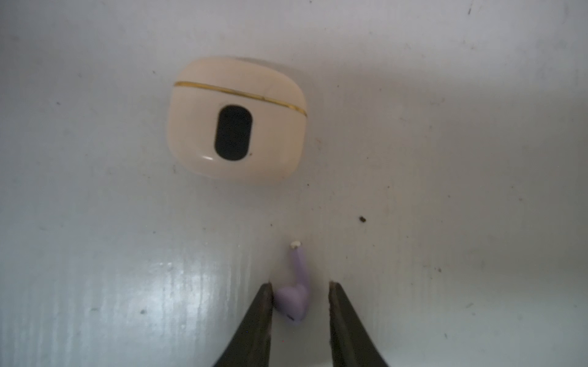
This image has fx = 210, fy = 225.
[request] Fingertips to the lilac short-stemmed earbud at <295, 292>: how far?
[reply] About 0.004 meters.
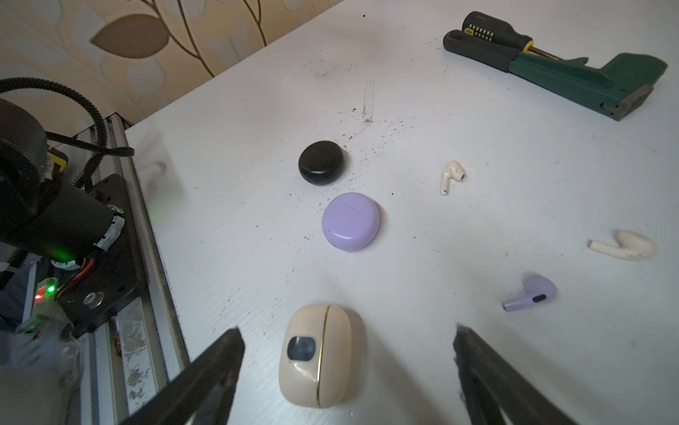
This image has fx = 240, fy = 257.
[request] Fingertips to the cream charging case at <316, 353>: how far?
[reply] About 0.058 meters.
